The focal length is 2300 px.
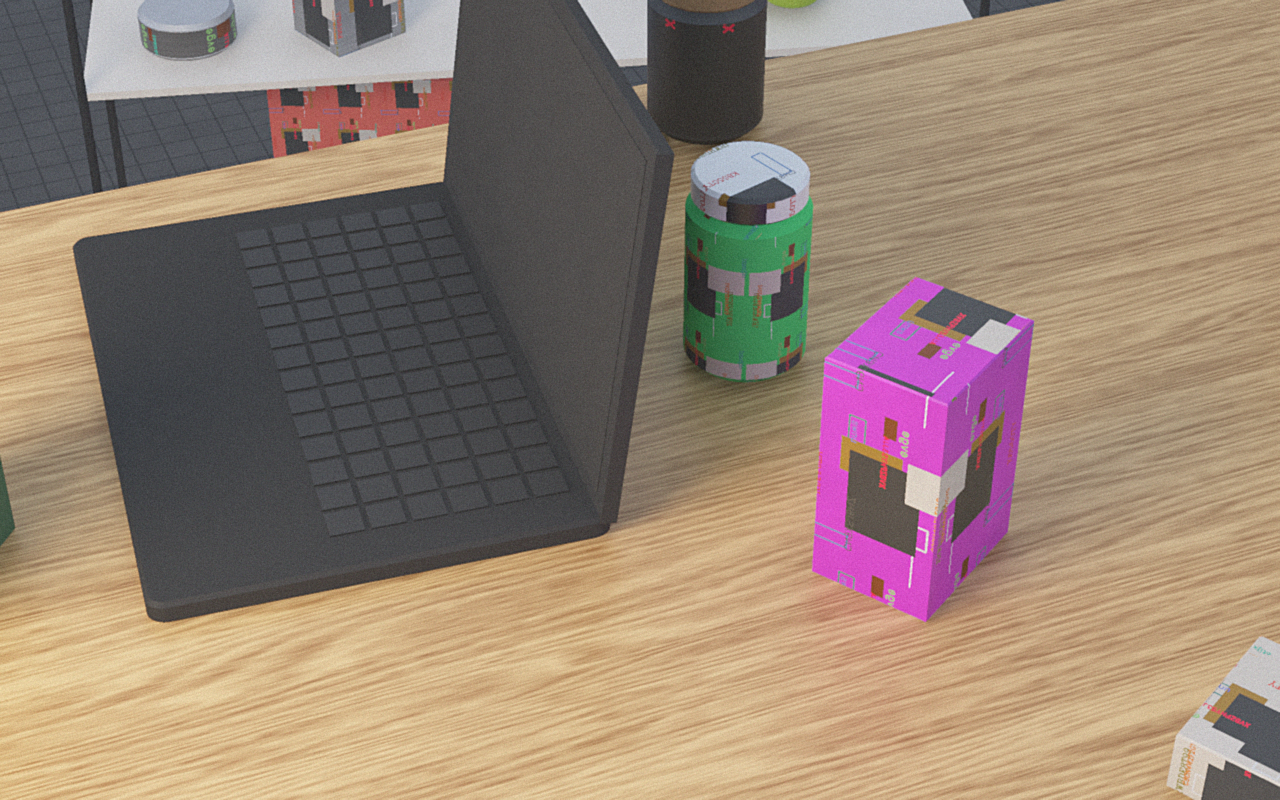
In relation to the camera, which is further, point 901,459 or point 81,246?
point 81,246

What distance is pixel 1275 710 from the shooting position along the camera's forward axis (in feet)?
3.002

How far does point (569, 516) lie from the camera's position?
103.9cm

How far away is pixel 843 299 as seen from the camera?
1201 mm

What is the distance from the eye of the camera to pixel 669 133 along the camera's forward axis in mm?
1326

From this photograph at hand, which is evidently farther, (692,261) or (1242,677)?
(692,261)

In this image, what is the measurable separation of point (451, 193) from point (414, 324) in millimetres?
125

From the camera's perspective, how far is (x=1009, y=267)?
1.226 m

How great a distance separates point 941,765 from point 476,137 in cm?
44.3

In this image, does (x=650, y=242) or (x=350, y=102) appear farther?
(x=350, y=102)

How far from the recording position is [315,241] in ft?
4.008

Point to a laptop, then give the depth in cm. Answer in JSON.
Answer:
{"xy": [394, 343], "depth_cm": 114.6}

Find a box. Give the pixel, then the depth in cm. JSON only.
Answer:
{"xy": [919, 445], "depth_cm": 94.9}

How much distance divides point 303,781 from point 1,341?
361 mm

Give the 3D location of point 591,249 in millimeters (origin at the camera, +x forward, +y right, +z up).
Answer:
(1022, -22, 67)

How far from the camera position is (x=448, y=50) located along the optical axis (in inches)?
80.28

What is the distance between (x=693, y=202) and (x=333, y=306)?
201mm

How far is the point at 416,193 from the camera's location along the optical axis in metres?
1.263

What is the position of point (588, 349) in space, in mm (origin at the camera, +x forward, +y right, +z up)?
(1037, -23, 23)
